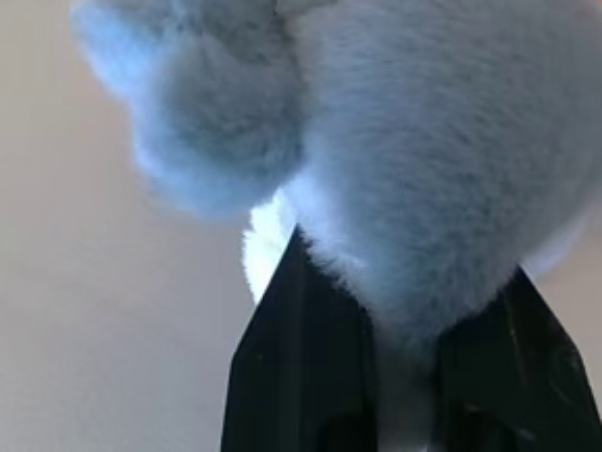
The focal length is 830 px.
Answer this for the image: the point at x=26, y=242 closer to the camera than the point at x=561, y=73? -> no
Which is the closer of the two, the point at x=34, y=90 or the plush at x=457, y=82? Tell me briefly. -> That would be the plush at x=457, y=82.
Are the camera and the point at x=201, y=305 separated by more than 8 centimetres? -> yes
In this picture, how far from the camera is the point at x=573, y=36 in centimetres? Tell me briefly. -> It's about 10.2 centimetres away.
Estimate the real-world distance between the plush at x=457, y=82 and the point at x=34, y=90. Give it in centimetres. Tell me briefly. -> About 12.6 centimetres.
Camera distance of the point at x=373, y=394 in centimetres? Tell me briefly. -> It's roughly 8.5 centimetres from the lens.
